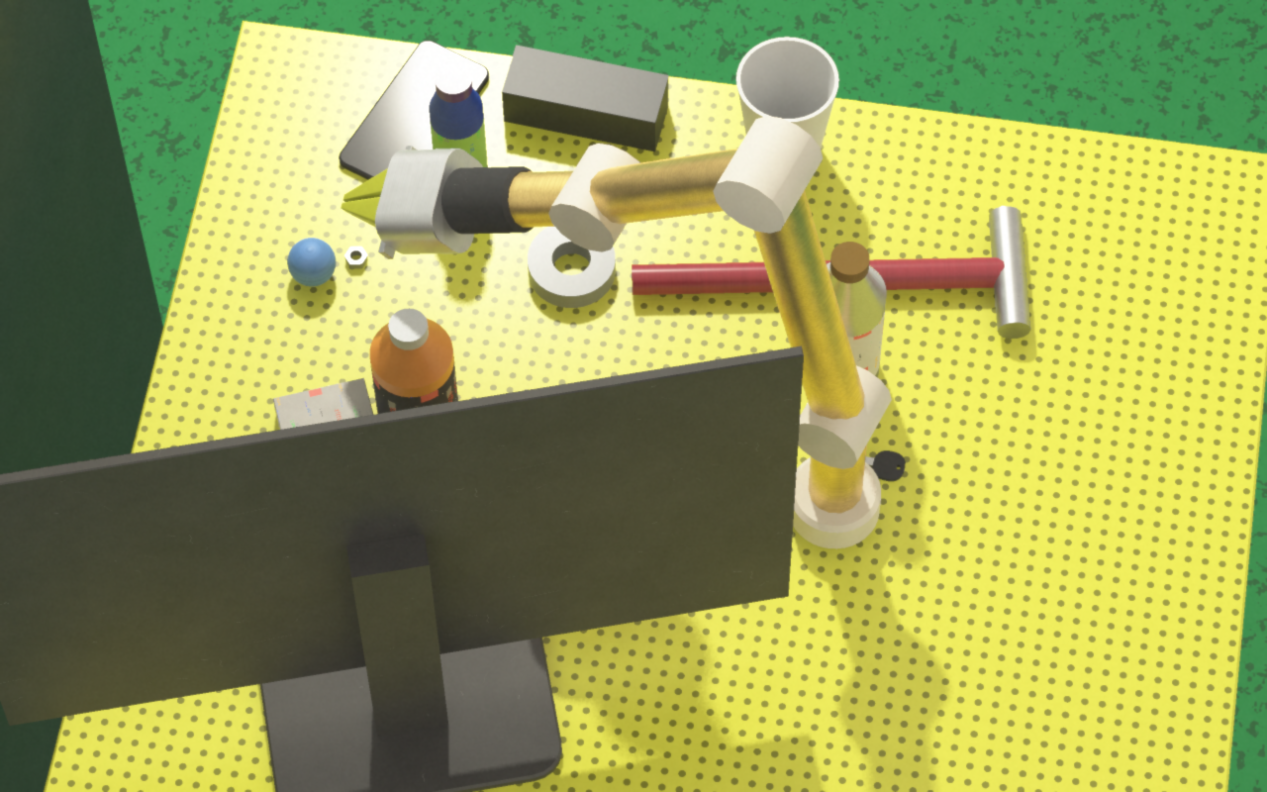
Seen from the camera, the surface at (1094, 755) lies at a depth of 2.87 meters.
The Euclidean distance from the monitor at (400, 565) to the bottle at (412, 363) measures 0.31 meters.
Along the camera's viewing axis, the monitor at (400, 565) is 2.64 meters out.
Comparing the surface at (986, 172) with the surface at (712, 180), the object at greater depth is the surface at (986, 172).
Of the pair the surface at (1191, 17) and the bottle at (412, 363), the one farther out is the surface at (1191, 17).
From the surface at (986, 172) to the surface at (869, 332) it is 0.26 meters.
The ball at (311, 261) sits 3.05 meters from the camera.
